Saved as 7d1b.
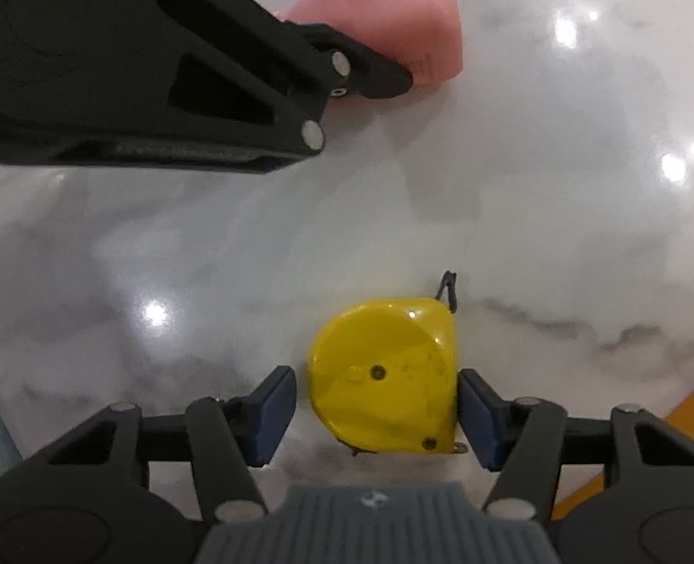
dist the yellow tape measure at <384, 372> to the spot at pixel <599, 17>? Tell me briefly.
approx 17.6 cm

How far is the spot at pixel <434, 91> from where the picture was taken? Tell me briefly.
I'd estimate 16.4 cm.

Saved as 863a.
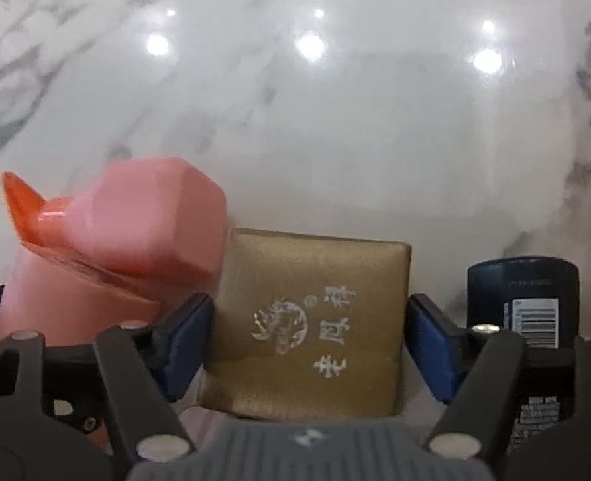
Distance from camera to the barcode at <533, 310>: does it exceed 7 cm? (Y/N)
Y

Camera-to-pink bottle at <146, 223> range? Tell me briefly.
Depth: 16.9 cm.

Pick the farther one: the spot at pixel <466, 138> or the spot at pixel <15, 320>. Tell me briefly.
The spot at pixel <466, 138> is further away.

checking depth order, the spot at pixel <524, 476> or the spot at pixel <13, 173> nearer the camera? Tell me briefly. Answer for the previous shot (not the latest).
Closer: the spot at pixel <524, 476>

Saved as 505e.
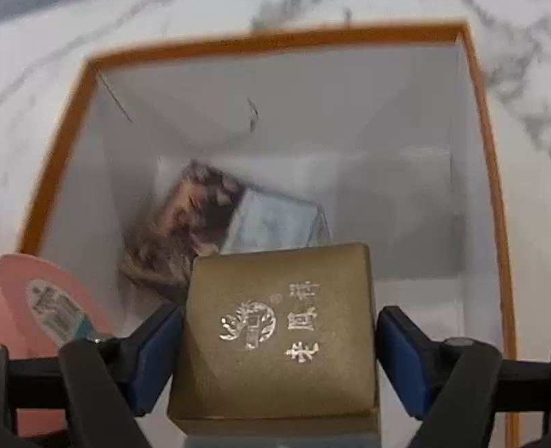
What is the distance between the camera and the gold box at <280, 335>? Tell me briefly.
Estimated at 12.5 cm.

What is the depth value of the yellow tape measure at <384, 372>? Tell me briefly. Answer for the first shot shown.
It's 12.7 cm away.

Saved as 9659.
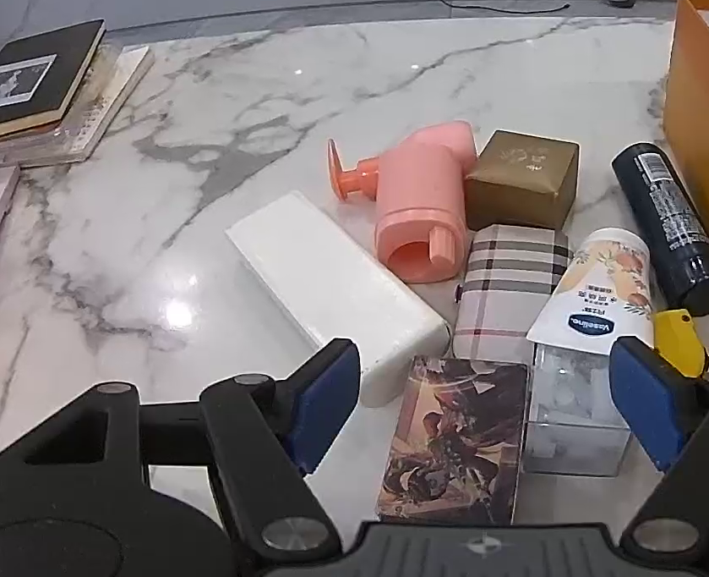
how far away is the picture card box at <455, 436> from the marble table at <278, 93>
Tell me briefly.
Best guess: 40.5 cm.

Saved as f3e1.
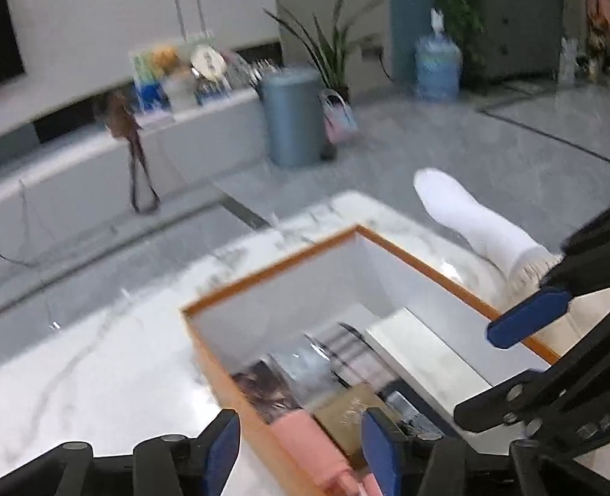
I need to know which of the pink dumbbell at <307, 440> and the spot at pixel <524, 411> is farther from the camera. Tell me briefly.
The pink dumbbell at <307, 440> is deeper.

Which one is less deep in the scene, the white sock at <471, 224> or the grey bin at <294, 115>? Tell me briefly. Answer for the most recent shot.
The white sock is the nearer one.

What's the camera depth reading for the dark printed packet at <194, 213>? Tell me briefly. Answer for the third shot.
The dark printed packet at <194, 213> sits about 31.9 cm away.

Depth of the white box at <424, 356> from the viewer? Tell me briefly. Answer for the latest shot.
Looks like 41.0 cm.

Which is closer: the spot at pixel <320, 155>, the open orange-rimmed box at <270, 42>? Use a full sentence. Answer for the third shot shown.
The open orange-rimmed box at <270, 42> is closer to the camera.

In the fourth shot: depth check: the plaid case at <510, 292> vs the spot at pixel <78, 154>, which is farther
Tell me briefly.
The spot at pixel <78, 154> is farther.

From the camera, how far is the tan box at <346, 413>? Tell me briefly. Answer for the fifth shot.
The camera is 36.3 cm from the tan box at <346, 413>.

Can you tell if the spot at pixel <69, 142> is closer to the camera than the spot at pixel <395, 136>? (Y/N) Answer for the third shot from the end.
Y

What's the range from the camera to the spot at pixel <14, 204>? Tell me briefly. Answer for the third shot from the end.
39.6 cm or so.

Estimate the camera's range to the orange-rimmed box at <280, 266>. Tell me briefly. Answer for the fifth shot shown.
That's 45.6 cm.

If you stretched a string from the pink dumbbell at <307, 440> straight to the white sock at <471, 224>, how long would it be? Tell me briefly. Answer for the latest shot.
Around 42.0 cm, point to point.

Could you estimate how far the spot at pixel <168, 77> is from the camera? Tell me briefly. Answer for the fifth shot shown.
Estimated at 172.8 cm.

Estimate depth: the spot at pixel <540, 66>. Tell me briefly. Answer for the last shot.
It's roughly 295.6 cm from the lens.

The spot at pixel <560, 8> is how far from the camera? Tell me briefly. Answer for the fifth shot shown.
Approximately 280.9 cm.

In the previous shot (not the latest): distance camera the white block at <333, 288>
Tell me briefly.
It's roughly 34.4 cm from the lens.

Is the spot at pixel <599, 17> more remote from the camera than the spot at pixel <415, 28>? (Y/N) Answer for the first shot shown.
Y

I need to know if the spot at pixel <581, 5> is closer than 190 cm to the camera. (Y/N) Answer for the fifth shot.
N

